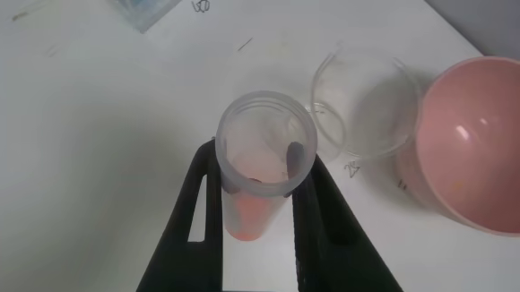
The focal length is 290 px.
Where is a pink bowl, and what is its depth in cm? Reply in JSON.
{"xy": [459, 162], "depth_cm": 29.3}
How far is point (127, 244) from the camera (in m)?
0.28
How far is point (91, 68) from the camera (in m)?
0.29
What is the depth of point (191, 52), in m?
0.30
